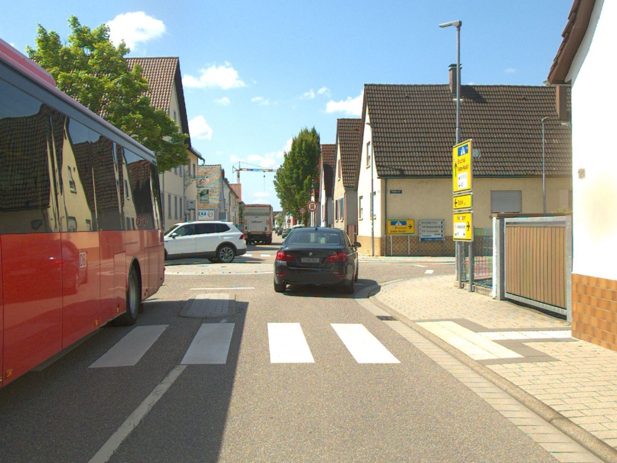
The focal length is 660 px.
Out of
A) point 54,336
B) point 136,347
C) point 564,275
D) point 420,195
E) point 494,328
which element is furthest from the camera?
point 420,195

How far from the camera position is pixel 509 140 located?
113ft

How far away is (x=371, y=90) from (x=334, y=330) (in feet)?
91.7

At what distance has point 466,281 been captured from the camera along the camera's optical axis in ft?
53.7

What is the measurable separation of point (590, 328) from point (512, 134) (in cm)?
2792

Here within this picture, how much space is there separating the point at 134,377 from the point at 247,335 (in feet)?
8.70

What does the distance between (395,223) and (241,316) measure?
21936mm

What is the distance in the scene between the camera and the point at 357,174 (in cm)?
3990

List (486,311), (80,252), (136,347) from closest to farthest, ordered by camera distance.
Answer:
(80,252) < (136,347) < (486,311)

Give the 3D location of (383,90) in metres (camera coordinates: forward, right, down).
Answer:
(36.09, 4.16, -7.39)

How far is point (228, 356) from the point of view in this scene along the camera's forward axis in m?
7.81

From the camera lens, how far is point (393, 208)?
32.6 m

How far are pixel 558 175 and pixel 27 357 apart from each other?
3109cm

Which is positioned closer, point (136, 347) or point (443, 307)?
point (136, 347)

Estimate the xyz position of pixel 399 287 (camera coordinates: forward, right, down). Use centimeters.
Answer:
(1616, 224, 131)

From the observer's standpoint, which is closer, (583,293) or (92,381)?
(92,381)

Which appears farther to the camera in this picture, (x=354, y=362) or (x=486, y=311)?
(x=486, y=311)

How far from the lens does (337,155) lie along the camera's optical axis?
169 ft

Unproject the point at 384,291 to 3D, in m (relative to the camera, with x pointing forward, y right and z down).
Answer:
(15.33, 1.78, 1.34)

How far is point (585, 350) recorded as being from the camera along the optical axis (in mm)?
7860

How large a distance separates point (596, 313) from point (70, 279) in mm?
6306

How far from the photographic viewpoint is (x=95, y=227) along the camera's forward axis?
26.2ft

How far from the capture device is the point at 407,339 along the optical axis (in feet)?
29.8
